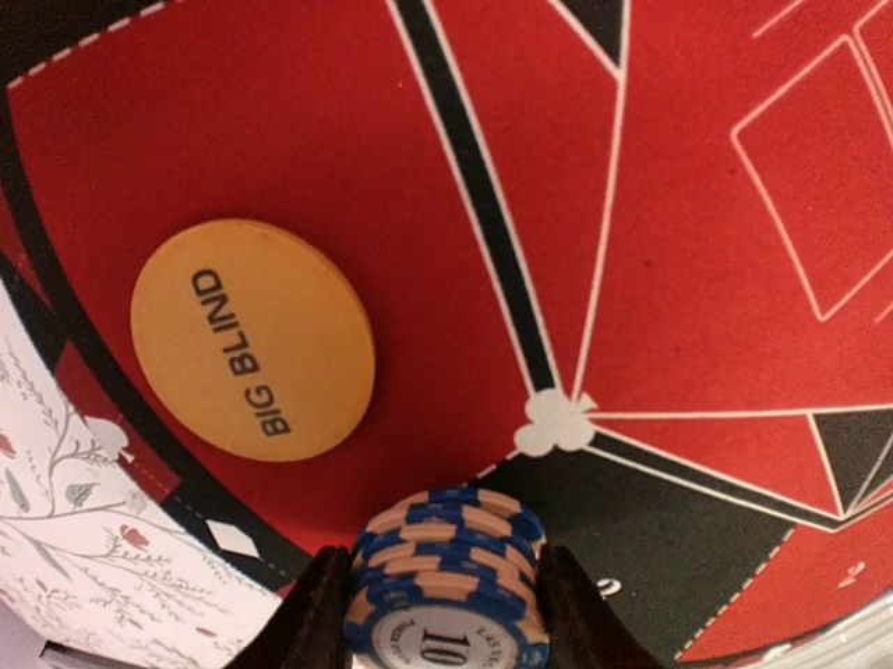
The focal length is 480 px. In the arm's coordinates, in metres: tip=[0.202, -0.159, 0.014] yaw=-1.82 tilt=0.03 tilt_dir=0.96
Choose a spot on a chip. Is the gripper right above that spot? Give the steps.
Chip: at (426, 619)
Spot straight below the gripper: (444, 569)
Error right in the image ≈ -0.002 m
Error up in the image ≈ 0.012 m, ignoring height (the point only appears below the landing spot because of the viewpoint)
Image right, in the arm's axes = (cos(yaw), sin(yaw)) = (cos(-1.82), sin(-1.82)) = (-0.247, -0.969)
Image up, in the arm's axes = (-sin(yaw), cos(yaw)) = (0.969, -0.247)
Move = error right × image right + error up × image up = -0.002 × (-0.247, -0.969) + 0.012 × (0.969, -0.247) = (0.012, -0.001) m
Goal = tip + move = (0.202, -0.159) + (0.012, -0.001) = (0.214, -0.160) m
Distance to move = √(0.012² + (-0.001)²) = 0.012 m
Lined up (within 0.02 m)? 0.012 < 0.02, so yes
